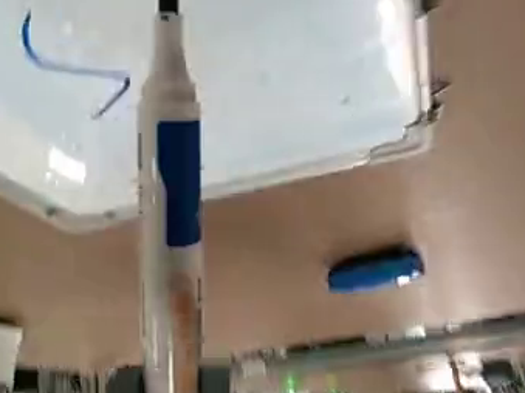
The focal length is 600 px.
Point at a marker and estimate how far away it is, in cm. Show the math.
Location: (171, 271)
Endpoints: (140, 263), (202, 263)
Span in pixels = 202 - 140 = 62 px
Actual span: about 1.4 cm
Depth = focal length * actual span / span in pixels = 600 * 1.4 / 62 = 13.5 cm
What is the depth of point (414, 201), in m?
0.572
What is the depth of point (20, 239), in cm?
55.5
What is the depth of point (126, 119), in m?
0.365
